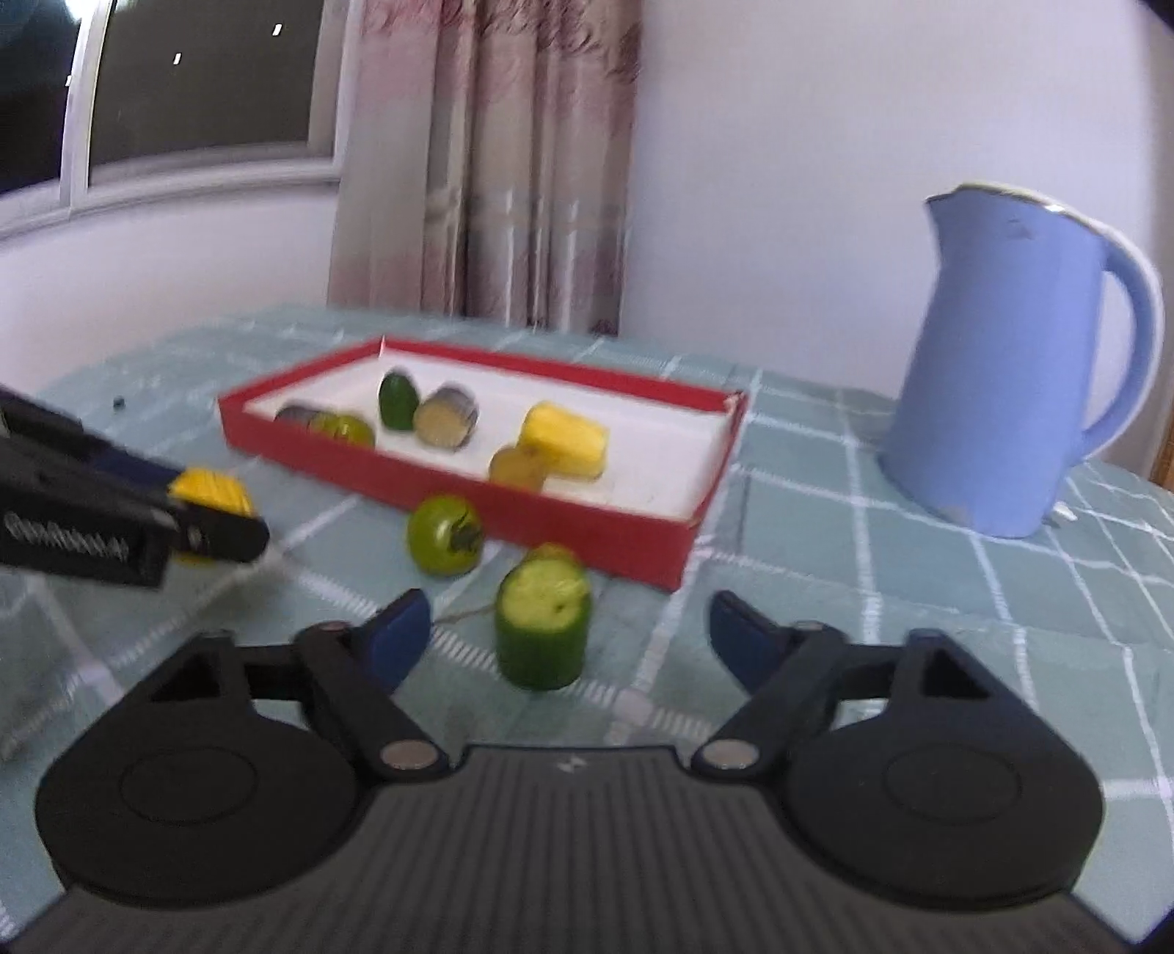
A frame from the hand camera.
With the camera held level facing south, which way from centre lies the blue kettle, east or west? west
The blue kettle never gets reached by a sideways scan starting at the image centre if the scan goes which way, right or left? left
